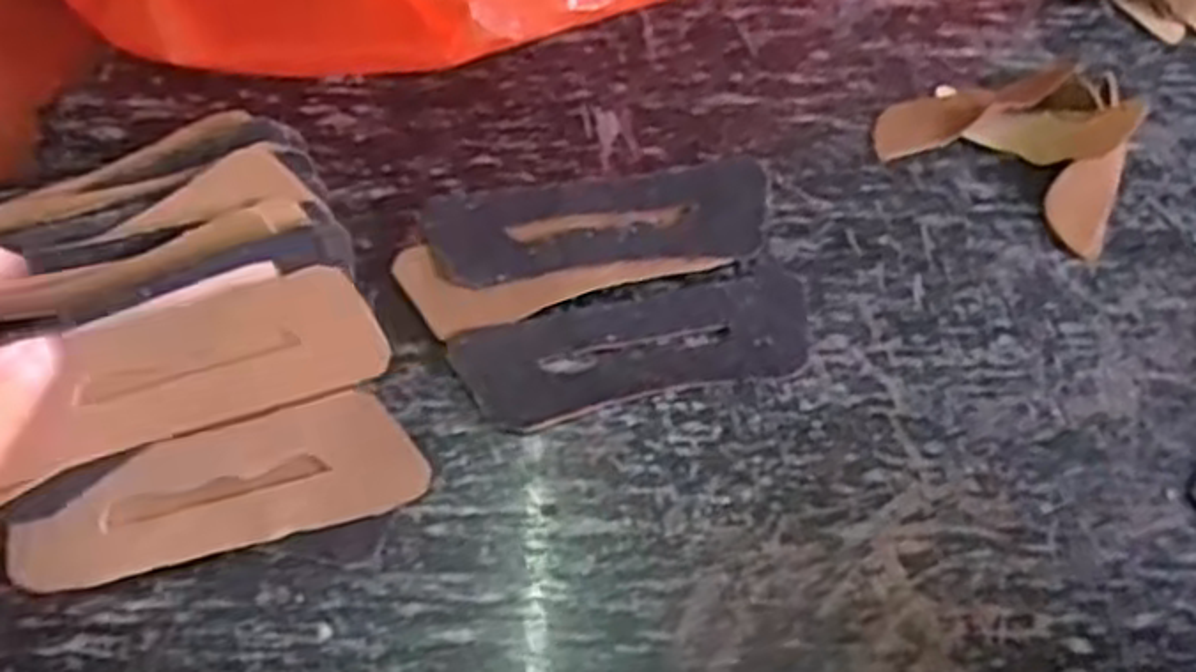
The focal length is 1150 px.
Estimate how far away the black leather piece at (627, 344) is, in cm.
39.5
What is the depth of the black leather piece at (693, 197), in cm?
40.7
